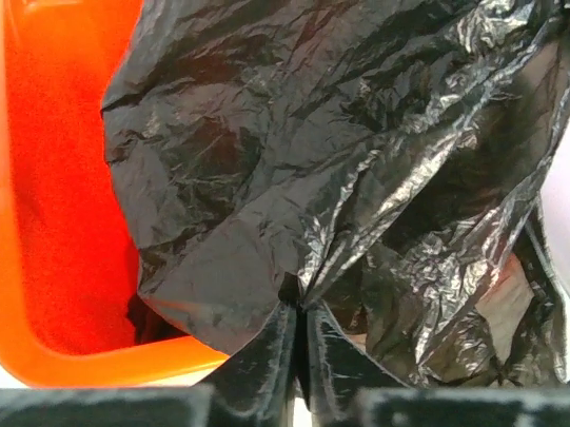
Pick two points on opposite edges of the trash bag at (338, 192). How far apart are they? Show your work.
Actual size ≈ 16.1 cm
Edges: (115, 192), (537, 192)
Size in the image = 537 − 115 = 422 px
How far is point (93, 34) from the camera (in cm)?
34.6
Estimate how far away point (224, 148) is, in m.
0.171
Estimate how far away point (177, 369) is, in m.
0.214
